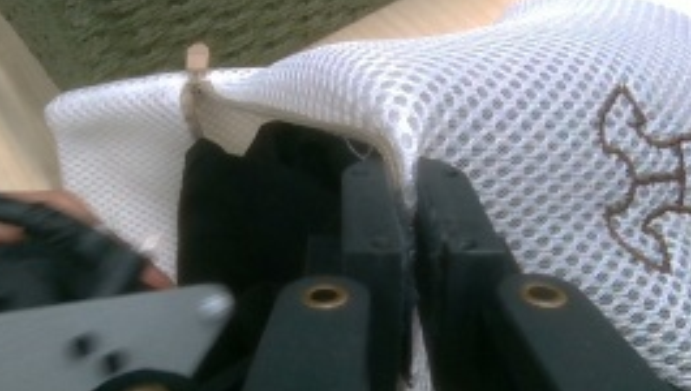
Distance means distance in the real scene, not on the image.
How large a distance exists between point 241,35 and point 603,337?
0.984ft

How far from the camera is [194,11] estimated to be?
0.293 metres

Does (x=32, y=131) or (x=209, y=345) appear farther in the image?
(x=32, y=131)

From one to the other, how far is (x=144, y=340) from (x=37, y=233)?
1.35 inches

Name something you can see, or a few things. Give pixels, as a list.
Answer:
- white mesh bag [603, 74]

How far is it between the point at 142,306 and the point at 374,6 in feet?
1.067

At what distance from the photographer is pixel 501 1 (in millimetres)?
415

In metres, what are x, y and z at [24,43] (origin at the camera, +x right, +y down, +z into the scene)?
(-0.203, -0.096, 0.352)

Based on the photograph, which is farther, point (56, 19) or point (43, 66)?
point (43, 66)

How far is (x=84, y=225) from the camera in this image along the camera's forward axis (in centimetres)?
12.6

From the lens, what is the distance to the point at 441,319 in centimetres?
7.8

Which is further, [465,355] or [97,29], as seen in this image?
[97,29]

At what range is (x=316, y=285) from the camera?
7.3 cm

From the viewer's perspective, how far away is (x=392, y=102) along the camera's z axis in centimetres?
12.0

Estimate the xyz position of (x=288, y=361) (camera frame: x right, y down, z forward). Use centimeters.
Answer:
(-0.6, 1.7, 6.0)

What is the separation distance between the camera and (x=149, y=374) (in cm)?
6.3

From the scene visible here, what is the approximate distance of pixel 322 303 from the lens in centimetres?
7.0

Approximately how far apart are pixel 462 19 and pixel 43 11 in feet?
0.885
